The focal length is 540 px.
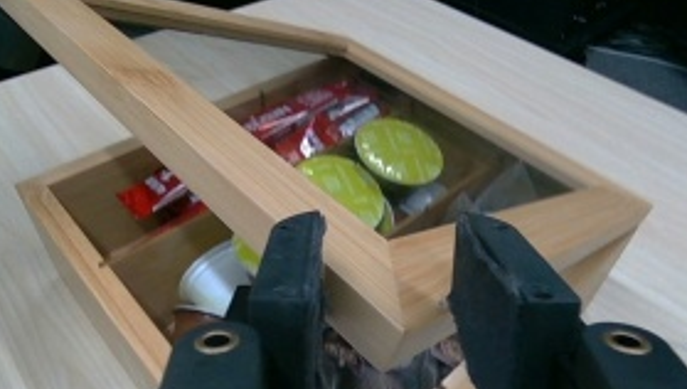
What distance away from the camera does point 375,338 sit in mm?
109

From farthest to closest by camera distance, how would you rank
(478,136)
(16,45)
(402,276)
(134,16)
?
(478,136) > (134,16) > (16,45) > (402,276)

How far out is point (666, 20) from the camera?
179.0 centimetres

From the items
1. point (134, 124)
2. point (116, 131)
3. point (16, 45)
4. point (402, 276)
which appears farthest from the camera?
point (116, 131)

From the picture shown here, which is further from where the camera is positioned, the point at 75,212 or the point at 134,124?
the point at 75,212

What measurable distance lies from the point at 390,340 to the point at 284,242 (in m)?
0.032

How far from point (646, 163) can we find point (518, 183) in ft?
0.741

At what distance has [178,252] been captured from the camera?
0.862ft

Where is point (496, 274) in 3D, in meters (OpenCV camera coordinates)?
(0.023, 0.012, 0.081)

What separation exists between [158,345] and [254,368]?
161mm

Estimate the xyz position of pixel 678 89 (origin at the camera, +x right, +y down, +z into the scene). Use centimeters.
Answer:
(113.3, -35.3, 182.0)

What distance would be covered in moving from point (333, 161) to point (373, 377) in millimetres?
120

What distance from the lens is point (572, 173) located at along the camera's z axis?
285 mm

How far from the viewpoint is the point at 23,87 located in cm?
46.7

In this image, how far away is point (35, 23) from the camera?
19.8cm

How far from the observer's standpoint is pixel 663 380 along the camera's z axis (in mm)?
60

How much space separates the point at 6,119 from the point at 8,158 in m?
0.054

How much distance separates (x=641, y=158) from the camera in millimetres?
447

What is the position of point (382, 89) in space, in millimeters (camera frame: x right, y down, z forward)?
(26, -68, 354)

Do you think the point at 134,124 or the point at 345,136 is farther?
the point at 345,136

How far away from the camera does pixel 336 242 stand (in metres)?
0.129

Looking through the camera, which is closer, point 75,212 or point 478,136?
point 75,212

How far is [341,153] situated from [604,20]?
1891mm
